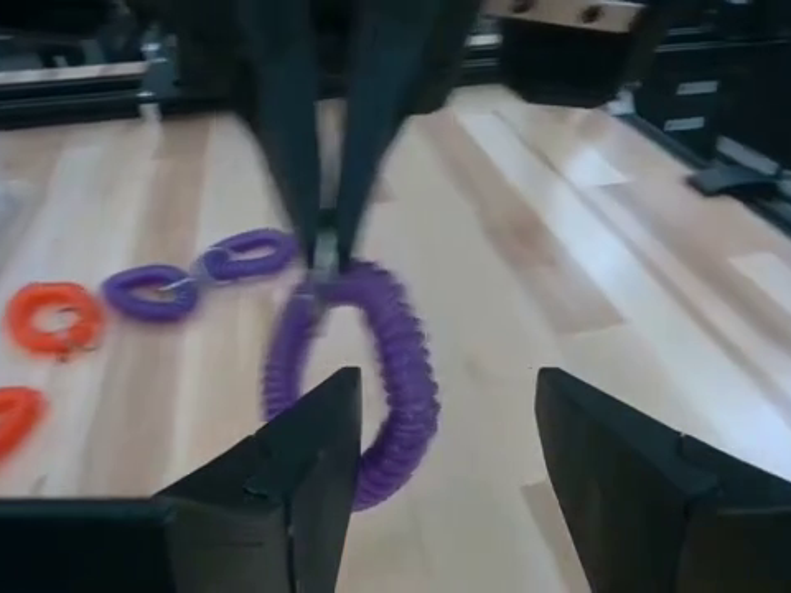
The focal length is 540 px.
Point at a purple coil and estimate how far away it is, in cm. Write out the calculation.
Position in the image: (160, 277)
Edge pixels: (104, 294), (198, 294)
Apparent size = 198 - 104 = 94 px
Physical size ≈ 5.2 cm
Depth = focal length × physical size / apparent size = 540 × 5.2 / 94 = 29.9 cm
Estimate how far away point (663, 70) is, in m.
0.603
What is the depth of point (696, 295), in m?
0.299
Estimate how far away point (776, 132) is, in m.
0.667
